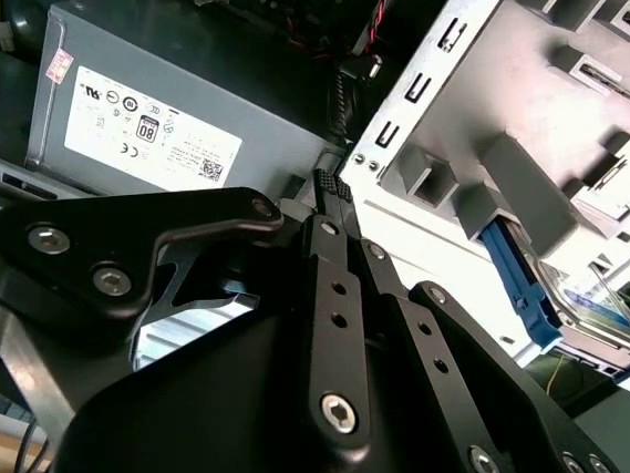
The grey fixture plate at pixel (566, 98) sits 339 mm from the camera.
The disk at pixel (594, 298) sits 316 mm from the camera.
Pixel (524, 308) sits 290 mm from the camera.
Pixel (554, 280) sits 304 mm from the camera.
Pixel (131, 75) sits 186 mm from the camera.
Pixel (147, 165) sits 210 mm from the camera.
